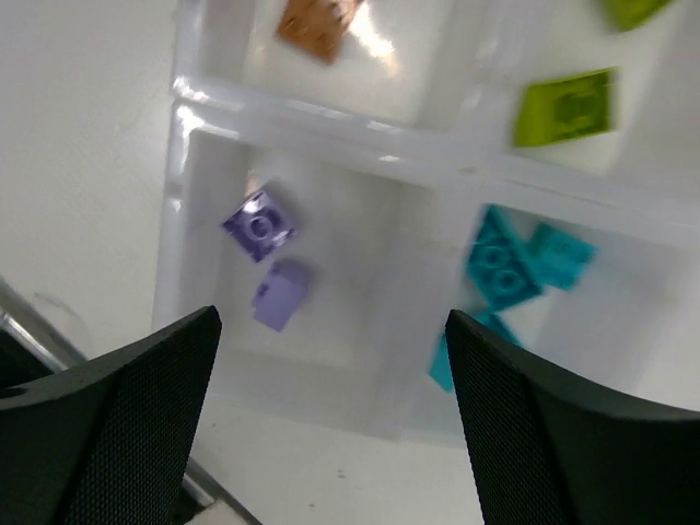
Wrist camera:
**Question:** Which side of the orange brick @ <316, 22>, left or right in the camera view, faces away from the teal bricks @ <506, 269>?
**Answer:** left

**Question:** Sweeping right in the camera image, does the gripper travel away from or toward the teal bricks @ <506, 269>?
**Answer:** toward

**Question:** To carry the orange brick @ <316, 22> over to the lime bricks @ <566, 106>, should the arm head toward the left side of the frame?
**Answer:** no

